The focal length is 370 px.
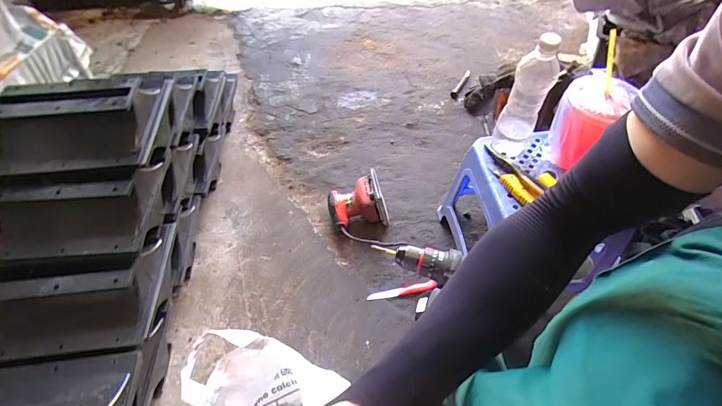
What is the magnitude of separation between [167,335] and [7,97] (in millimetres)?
513

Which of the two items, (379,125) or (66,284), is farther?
(379,125)

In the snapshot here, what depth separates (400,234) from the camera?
36.80 inches

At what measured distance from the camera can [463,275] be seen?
34.6 centimetres

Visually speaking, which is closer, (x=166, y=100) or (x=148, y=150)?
(x=148, y=150)

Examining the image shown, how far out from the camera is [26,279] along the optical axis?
603 mm

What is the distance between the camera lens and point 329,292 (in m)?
0.816

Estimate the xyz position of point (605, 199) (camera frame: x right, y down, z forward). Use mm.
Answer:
(211, -3, 321)

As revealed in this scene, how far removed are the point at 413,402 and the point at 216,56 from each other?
153.3 cm

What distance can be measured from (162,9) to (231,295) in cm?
157.0

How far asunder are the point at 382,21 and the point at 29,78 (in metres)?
1.490

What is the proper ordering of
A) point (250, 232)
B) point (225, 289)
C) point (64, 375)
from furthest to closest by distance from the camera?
point (250, 232) > point (225, 289) > point (64, 375)

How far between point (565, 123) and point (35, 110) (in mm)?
894

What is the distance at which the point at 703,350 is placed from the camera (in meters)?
0.249

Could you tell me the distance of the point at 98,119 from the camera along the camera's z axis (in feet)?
2.047

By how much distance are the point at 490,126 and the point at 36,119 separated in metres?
1.156

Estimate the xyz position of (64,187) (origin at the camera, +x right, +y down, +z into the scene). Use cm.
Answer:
(-49.0, -2.6, 61.4)

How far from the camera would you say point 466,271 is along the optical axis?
0.346 metres

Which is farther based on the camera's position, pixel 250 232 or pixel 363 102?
pixel 363 102

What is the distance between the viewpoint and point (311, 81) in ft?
4.611

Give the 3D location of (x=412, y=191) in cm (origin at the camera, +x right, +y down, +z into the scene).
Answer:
(14.1, -3.0, 101.6)

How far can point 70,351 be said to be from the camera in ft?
1.919

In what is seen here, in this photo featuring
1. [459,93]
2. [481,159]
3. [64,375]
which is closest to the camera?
[64,375]
